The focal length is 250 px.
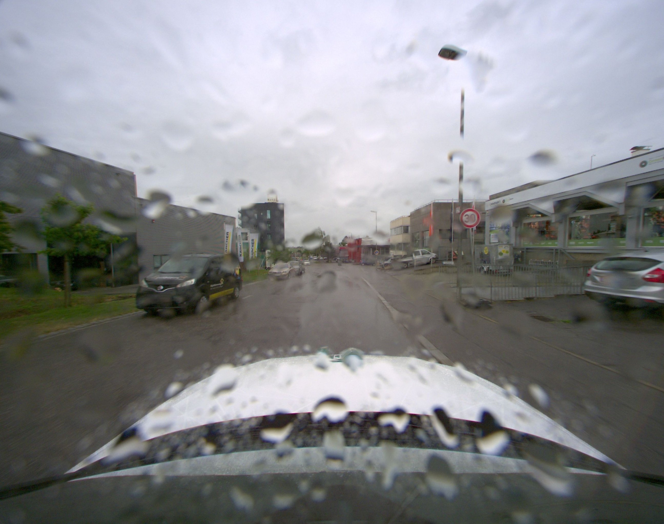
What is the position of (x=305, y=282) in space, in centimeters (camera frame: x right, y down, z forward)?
(-218, 155, 1754)

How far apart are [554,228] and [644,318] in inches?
575

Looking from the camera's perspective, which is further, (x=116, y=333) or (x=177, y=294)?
(x=177, y=294)

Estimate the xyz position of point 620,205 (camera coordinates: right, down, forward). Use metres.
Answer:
(13.58, -2.60, 11.89)

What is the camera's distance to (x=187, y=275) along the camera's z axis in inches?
284

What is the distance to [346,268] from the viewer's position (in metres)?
42.8

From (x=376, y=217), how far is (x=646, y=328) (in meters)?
28.8

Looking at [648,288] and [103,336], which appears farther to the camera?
[648,288]

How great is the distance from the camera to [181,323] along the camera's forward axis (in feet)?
22.1

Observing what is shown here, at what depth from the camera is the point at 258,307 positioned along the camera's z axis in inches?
320

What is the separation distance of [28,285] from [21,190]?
586 centimetres

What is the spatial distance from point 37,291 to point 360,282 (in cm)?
1743

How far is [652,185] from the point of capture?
35.5 feet

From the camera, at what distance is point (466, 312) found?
7.00 metres

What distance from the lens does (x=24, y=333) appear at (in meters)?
5.21

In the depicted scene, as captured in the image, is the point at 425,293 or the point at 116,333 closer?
the point at 116,333

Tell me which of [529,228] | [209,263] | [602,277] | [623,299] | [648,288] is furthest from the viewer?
[529,228]

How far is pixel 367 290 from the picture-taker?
501 inches

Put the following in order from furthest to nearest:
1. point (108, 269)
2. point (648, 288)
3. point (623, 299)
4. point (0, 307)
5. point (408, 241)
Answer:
point (408, 241) → point (108, 269) → point (0, 307) → point (623, 299) → point (648, 288)

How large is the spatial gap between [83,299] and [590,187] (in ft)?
91.5

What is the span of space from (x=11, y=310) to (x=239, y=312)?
10.8m

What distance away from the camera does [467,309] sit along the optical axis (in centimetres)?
730

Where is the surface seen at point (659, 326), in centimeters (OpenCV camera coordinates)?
(657, 132, 506)
